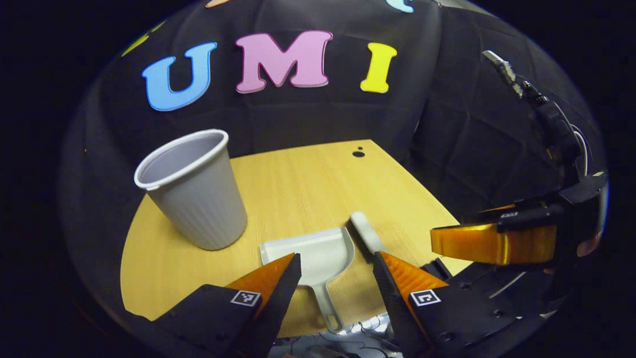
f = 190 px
| farther one between the surface at (378, 77) and the surface at (232, 185) | the surface at (378, 77) |
| the surface at (326, 114) depth (from camera) | 52.9 cm |
| the surface at (275, 307) camera depth | 7.5 cm |
| the surface at (378, 77) → the surface at (397, 305) length | 60.4 cm |
